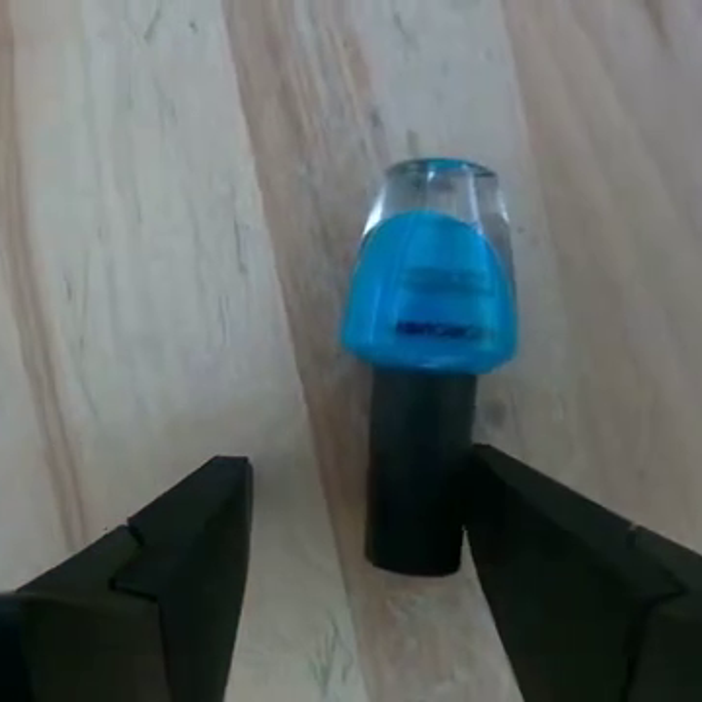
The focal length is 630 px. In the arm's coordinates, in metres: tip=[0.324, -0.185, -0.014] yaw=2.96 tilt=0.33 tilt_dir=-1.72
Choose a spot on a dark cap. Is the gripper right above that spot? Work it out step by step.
Dark cap: at (422, 490)
Where the gripper would land: (358, 467)
Offset right in the image ~ 0.008 m
Offset up in the image ~ -0.002 m
Image right, in the arm's axes = (cos(yaw), sin(yaw)) = (cos(2.96), sin(2.96)) = (-0.984, 0.181)
Image up, in the arm's axes = (-sin(yaw), cos(yaw)) = (-0.181, -0.984)
Move = offset right * image right + offset up * image up = 0.008 * (-0.984, 0.181) + (-0.002) * (-0.181, -0.984) = (-0.008, 0.003) m
Goal = tip + move = (0.324, -0.185) + (-0.008, 0.003) = (0.316, -0.182) m
Distance to move = sqrt((-0.008)**2 + 0.003**2) = 0.009 m
Lined up (within 0.02 m)? 0.009 < 0.02, so yes
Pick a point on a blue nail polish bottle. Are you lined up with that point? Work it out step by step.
Blue nail polish bottle: at (431, 293)
Where the gripper would land: (358, 467)
Offset right in the image ~ 0.009 m
Offset up in the image ~ 0.028 m
Image right, in the arm's axes = (cos(yaw), sin(yaw)) = (cos(2.96), sin(2.96)) = (-0.984, 0.181)
Image up, in the arm's axes = (-sin(yaw), cos(yaw)) = (-0.181, -0.984)
Move = offset right * image right + offset up * image up = 0.009 * (-0.984, 0.181) + 0.028 * (-0.181, -0.984) = (-0.014, -0.026) m
Goal = tip + move = (0.324, -0.185) + (-0.014, -0.026) = (0.310, -0.211) m
Distance to move = sqrt((-0.014)**2 + (-0.026)**2) = 0.030 m
Lined up (within 0.02 m)? 0.030 >= 0.02, so no
